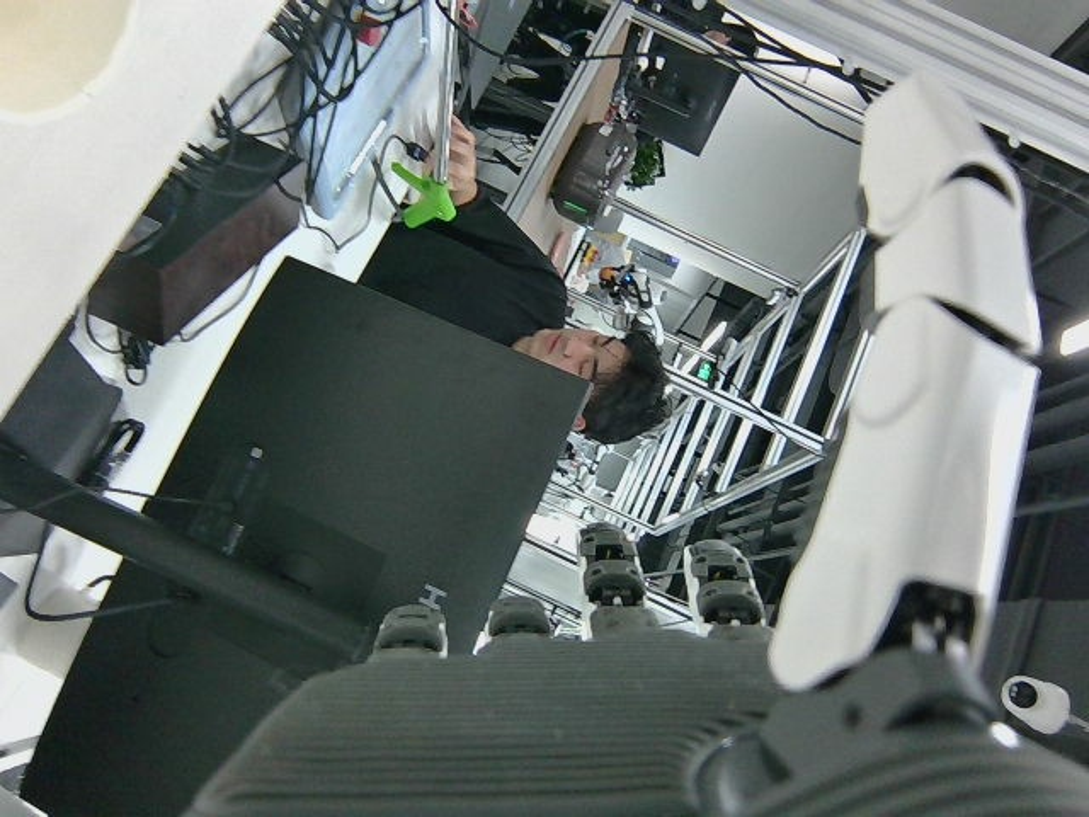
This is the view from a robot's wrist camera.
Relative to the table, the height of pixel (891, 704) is 32.8 cm.
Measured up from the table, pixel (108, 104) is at 0.0 cm.
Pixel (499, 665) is 29.9 cm above the table.
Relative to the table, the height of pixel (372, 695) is 28.7 cm.
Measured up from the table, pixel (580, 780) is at 31.0 cm.
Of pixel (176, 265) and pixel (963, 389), pixel (176, 265) is lower.
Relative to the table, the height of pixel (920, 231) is 32.0 cm.
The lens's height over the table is 28.7 cm.
